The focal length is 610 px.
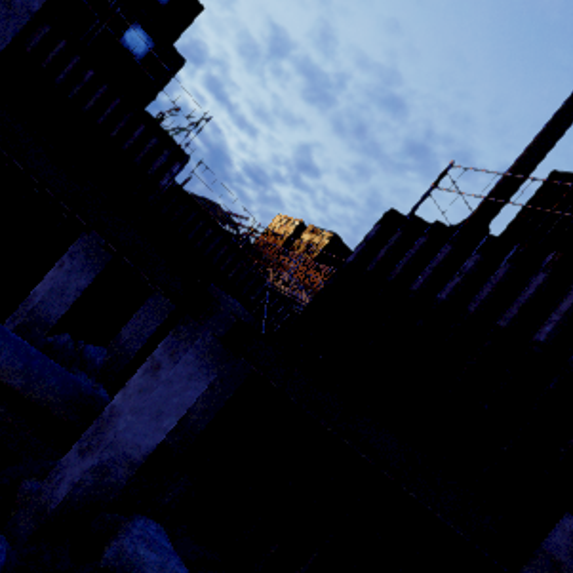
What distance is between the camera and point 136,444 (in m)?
7.65

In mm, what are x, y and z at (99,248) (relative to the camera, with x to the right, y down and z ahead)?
(-3810, -764, 11726)

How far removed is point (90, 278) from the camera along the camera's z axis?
11.8 meters

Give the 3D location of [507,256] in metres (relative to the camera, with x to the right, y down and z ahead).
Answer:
(2.93, -0.43, 9.32)

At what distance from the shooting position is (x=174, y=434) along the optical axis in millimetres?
14490

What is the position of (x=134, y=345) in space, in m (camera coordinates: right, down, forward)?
(-4.87, 1.85, 18.47)

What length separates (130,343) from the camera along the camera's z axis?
1837 cm

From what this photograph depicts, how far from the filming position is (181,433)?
14.4 metres

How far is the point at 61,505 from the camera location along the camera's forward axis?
23.9 ft

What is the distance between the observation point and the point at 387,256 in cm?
1047

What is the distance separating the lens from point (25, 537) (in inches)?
284

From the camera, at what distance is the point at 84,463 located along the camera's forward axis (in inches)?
293
